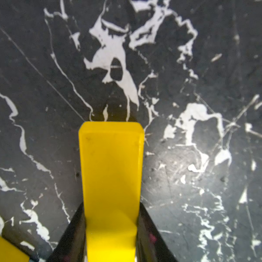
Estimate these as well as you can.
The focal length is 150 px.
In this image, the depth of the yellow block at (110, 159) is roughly 2.6 inches.
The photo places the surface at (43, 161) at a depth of 3.1 inches.
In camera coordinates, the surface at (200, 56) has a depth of 2.7 inches.
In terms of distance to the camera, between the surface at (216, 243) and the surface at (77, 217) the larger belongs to the surface at (216, 243).
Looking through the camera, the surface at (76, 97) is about 2.7 inches away.
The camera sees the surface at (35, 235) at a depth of 3.9 inches.
